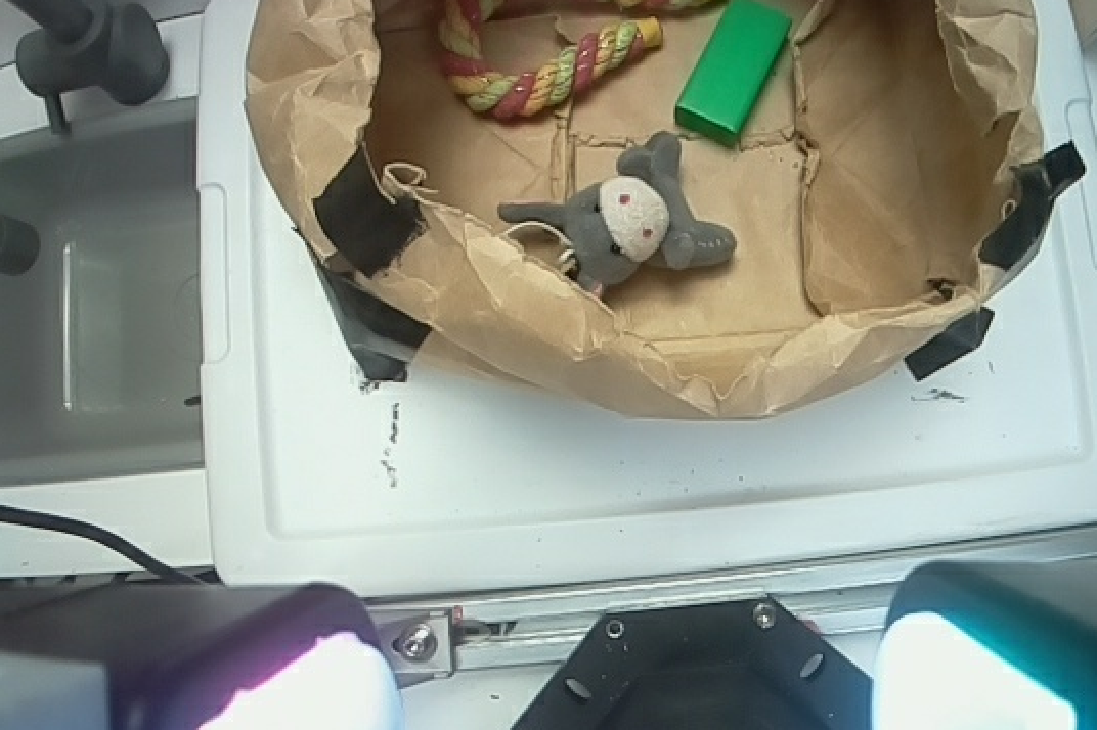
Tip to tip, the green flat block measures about 6.4 cm.
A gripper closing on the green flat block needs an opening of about 3.0 cm.
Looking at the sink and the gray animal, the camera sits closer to the gray animal.
